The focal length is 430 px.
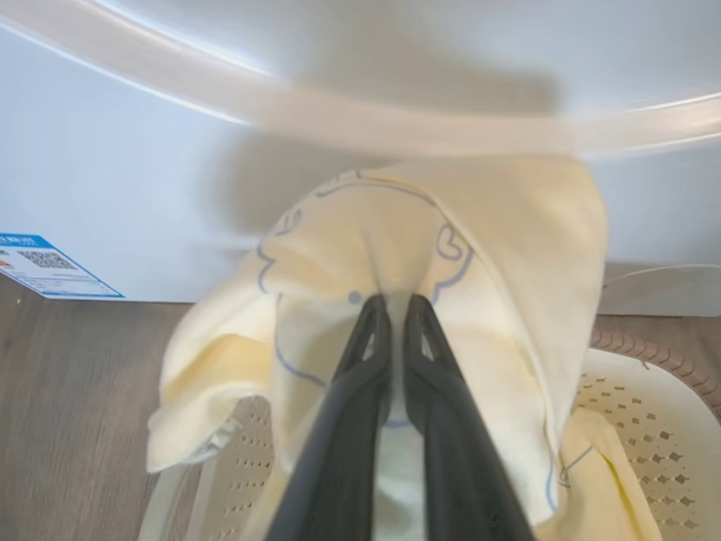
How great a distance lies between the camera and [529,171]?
125mm

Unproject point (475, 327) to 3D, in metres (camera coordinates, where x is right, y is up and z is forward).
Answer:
(0.029, -0.014, 0.105)

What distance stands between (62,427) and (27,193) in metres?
0.23

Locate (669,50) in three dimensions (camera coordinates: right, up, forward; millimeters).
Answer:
(112, 80, 137)

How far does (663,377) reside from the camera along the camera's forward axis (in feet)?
0.77

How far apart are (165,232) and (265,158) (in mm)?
99

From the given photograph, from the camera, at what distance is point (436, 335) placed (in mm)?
85

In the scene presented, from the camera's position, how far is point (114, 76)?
148mm

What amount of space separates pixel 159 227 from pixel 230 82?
11.6 centimetres

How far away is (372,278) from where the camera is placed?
0.329 feet

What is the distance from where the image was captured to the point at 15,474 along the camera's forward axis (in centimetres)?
34.8

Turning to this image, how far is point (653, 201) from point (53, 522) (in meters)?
0.45

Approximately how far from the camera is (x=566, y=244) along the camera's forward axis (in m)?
0.12

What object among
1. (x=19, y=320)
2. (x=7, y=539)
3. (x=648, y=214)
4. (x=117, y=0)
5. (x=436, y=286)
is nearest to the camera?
(x=436, y=286)

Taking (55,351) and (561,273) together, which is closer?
(561,273)

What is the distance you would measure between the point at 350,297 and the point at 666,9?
0.14 meters

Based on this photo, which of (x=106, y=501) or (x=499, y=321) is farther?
(x=106, y=501)

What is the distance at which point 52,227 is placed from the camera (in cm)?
25.3

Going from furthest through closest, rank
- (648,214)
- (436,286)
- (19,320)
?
(19,320)
(648,214)
(436,286)

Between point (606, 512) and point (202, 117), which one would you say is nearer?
point (202, 117)

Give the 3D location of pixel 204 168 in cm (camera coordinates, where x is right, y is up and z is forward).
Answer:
(-6.8, 4.5, 19.3)

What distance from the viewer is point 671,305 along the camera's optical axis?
0.33 meters

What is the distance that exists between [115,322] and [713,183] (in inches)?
17.62
